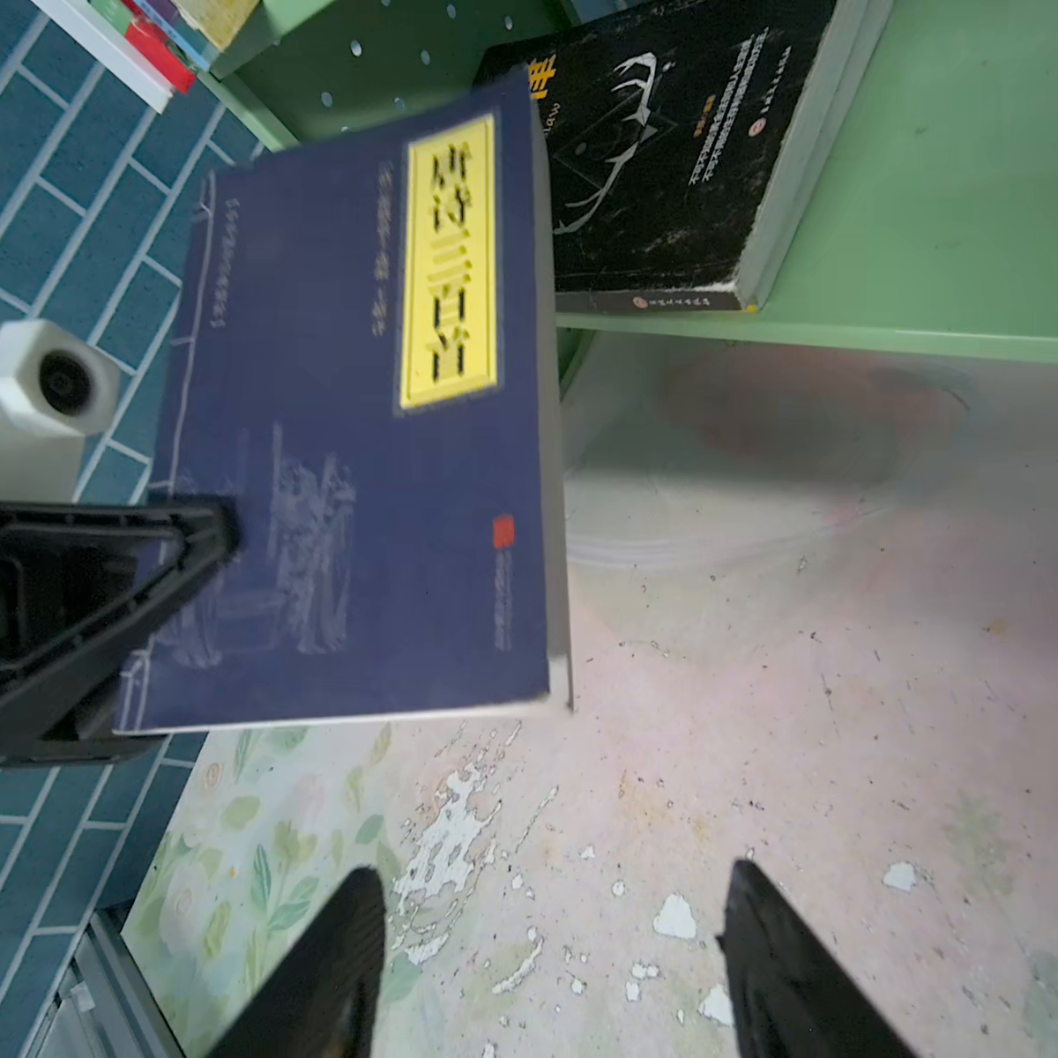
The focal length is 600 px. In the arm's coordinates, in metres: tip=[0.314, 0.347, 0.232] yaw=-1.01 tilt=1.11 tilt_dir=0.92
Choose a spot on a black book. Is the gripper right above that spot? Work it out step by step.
Black book: pixel (696, 97)
Spot straight below the gripper: (838, 907)
Offset right in the image ~ 0.045 m (measured in the arm's xy plane; from this camera angle, the point appears left of the landing spot)
Offset up in the image ~ 0.261 m
Image right, in the arm's axes = (cos(yaw), sin(yaw)) = (cos(-1.01), sin(-1.01)) = (0.532, -0.847)
Image up, in the arm's axes = (-sin(yaw), cos(yaw)) = (0.847, 0.532)
Move = offset right * image right + offset up * image up = 0.045 * (0.532, -0.847) + 0.261 * (0.847, 0.532) = (0.245, 0.101) m
New position = tip + move = (0.314, 0.347) + (0.245, 0.101) = (0.559, 0.448) m
Length of the move = sqrt(0.245**2 + 0.101**2) = 0.265 m
Lined up (within 0.02 m)? 0.265 >= 0.02, so no
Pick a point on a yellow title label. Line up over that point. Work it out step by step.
Yellow title label: pixel (449, 358)
Spot straight below the gripper: (838, 907)
Offset right in the image ~ -0.030 m
Offset up in the image ~ 0.127 m
Image right, in the arm's axes = (cos(yaw), sin(yaw)) = (cos(-1.01), sin(-1.01)) = (0.532, -0.847)
Image up, in the arm's axes = (-sin(yaw), cos(yaw)) = (0.847, 0.532)
Move = offset right * image right + offset up * image up = -0.030 * (0.532, -0.847) + 0.127 * (0.847, 0.532) = (0.092, 0.093) m
New position = tip + move = (0.314, 0.347) + (0.092, 0.093) = (0.406, 0.440) m
Length of the move = sqrt(0.092**2 + 0.093**2) = 0.131 m
Lined up to begin with (within 0.02 m)? 0.131 >= 0.02, so no
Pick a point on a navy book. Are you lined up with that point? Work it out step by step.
Navy book: pixel (361, 394)
Spot straight below the gripper: (838, 907)
Offset right in the image ~ -0.057 m
Offset up in the image ~ 0.123 m
Image right, in the arm's axes = (cos(yaw), sin(yaw)) = (cos(-1.01), sin(-1.01)) = (0.532, -0.847)
Image up, in the arm's axes = (-sin(yaw), cos(yaw)) = (0.847, 0.532)
Move = offset right * image right + offset up * image up = -0.057 * (0.532, -0.847) + 0.123 * (0.847, 0.532) = (0.074, 0.114) m
New position = tip + move = (0.314, 0.347) + (0.074, 0.114) = (0.388, 0.461) m
Length of the move = sqrt(0.074**2 + 0.114**2) = 0.136 m
Lined up (within 0.02 m)? 0.136 >= 0.02, so no
